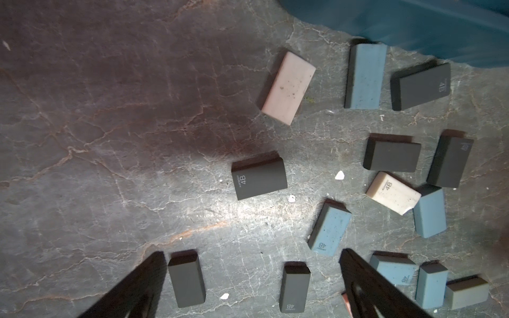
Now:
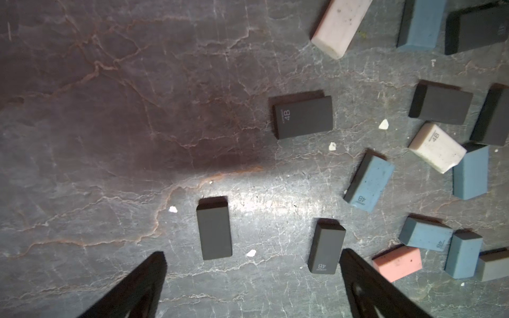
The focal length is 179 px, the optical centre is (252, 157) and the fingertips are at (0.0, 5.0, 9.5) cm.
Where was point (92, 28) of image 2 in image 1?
[63, 120]
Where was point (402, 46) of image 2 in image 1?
[348, 108]
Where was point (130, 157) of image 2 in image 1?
[106, 223]
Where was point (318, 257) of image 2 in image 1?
[286, 298]
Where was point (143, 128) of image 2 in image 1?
[115, 198]
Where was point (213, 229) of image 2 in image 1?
[185, 281]
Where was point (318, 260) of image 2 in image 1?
[287, 301]
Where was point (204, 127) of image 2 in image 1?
[170, 192]
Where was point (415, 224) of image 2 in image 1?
[378, 263]
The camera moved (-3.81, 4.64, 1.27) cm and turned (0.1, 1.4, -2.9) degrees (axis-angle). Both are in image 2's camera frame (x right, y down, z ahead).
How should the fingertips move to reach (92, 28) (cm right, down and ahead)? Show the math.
Same point in image 1: (63, 120)
Lens distortion: small
Corrected for the turn = (63, 120) rotated by (-0.1, -1.4, 2.9) degrees = (56, 109)
Parallax in y = 109 - 28 = 81 px
Pixels from centre = 109 - 157 = -48 px
Depth = (focal length · move down - pixels from centre · move ahead) / parallax = (179 · 4.64 - (-48) · 1.27) / 81 = (830.56 - (-60.96)) / 81 = 891.52 / 81 = 11.0 cm
Right of the camera ≈ -9.9 cm
Down from the camera ≈ -7.5 cm
From the fingertips = (right, down, depth) - fingertips = (-9.9, -7.5, 11.0) - (0.0, 5.0, 9.5) = (-9.9, -12.5, 1.5) cm
Between the fingers? no
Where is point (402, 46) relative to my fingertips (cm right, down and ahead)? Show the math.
Same point in image 1: (348, 108)
Lens distortion: small
Corrected for the turn = (348, 108) rotated by (-0.1, -1.4, 2.9) degrees = (345, 114)
Parallax in y = 114 - 46 = 68 px
Pixels from centre = 114 - 157 = -43 px
Depth = (focal length · move down - pixels from centre · move ahead) / parallax = (179 · 4.64 - (-43) · 1.27) / 68 = (830.56 - (-54.61)) / 68 = 885.17 / 68 = 13.0 cm
Right of the camera ≈ 10.9 cm
Down from the camera ≈ -7.6 cm
From the fingertips = (right, down, depth) - fingertips = (10.9, -7.6, 13.0) - (0.0, 5.0, 9.5) = (10.9, -12.6, 3.5) cm
Between the fingers? no
